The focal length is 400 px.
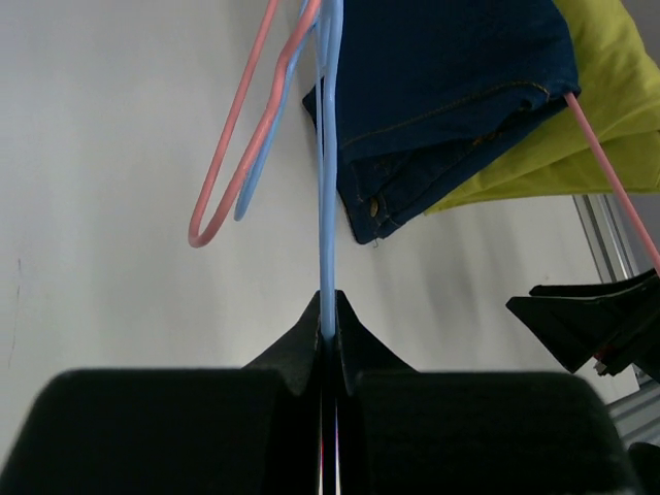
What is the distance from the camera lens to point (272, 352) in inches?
3.60

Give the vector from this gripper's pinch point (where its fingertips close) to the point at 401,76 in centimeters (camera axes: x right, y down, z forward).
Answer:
(5.8, -16.0, 17.9)

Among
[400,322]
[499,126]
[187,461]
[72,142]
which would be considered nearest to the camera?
[187,461]

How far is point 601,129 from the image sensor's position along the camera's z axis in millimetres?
297

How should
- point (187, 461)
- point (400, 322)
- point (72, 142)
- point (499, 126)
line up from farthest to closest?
point (400, 322) → point (72, 142) → point (499, 126) → point (187, 461)

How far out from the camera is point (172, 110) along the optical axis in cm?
45.5

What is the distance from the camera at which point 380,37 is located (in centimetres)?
34.7

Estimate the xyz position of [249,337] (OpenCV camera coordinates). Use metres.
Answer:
(-0.091, 0.093, 0.432)

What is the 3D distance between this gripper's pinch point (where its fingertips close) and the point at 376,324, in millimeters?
354

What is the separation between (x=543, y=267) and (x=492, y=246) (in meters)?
0.102

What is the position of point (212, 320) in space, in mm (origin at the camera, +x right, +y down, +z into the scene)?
(-127, 73, 423)

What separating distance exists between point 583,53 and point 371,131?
171 millimetres

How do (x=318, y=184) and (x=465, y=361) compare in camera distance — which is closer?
(x=318, y=184)

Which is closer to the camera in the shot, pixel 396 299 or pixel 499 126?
pixel 499 126

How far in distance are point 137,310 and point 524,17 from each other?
403 millimetres

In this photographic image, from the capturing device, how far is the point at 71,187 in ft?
1.312

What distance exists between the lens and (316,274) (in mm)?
476

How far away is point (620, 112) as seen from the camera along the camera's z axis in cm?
28.7

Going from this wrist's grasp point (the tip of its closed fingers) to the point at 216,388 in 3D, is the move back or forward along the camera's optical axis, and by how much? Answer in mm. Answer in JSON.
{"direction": "back", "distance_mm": 115}

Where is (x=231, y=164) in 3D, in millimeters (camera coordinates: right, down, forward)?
(-119, -100, 468)

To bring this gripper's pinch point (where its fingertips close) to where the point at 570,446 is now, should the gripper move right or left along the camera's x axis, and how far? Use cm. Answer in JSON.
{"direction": "right", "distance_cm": 2.0}

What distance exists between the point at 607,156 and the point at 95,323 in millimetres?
471

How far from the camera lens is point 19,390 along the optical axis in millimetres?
349

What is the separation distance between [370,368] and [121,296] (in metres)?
0.384

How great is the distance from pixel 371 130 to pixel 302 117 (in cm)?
17.8

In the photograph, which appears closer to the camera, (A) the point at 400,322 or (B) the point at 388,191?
(B) the point at 388,191

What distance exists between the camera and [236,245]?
44.9 centimetres
